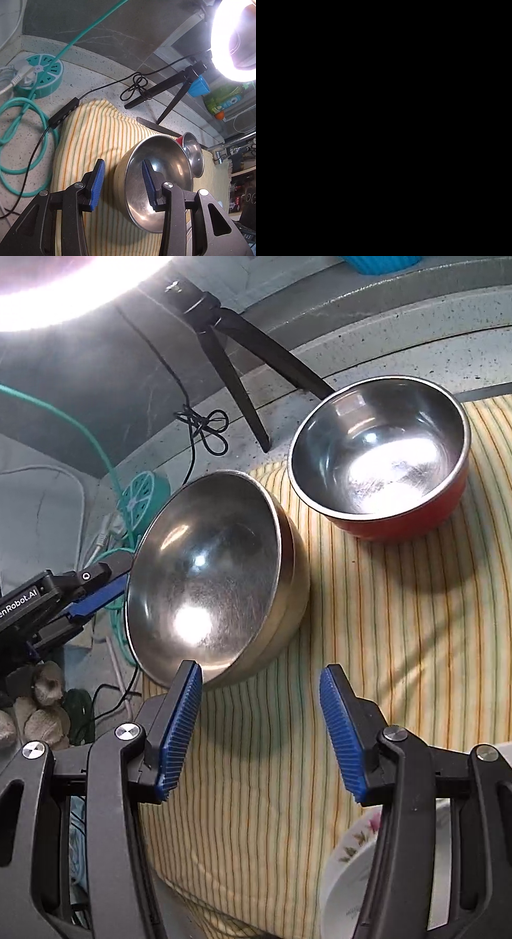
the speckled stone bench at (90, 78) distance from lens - 10.5 inches
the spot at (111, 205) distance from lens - 6.1 inches
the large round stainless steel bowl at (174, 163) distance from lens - 7.3 inches
